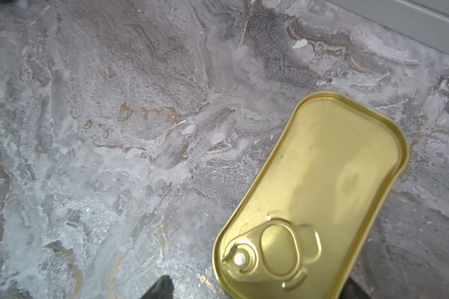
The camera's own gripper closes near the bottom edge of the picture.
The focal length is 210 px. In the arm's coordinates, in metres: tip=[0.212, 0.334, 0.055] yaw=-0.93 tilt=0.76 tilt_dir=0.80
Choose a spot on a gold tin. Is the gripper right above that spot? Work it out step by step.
Gold tin: at (292, 237)
Spot straight below the gripper: (249, 285)
Gap right in the image ≈ 0.020 m
Gap up in the image ≈ 0.020 m
Image right, in the arm's axes = (cos(yaw), sin(yaw)) = (cos(-0.93), sin(-0.93)) = (0.598, -0.802)
Image up, in the arm's axes = (-sin(yaw), cos(yaw)) = (0.802, 0.598)
Move = gap right × image right + gap up × image up = 0.020 × (0.598, -0.802) + 0.020 × (0.802, 0.598) = (0.028, -0.004) m
New position = tip + move = (0.212, 0.334) + (0.028, -0.004) = (0.240, 0.330) m
Length of the move = √(0.028² + (-0.004)²) = 0.028 m
Lined up (within 0.02 m)? 0.028 ≥ 0.02, so no
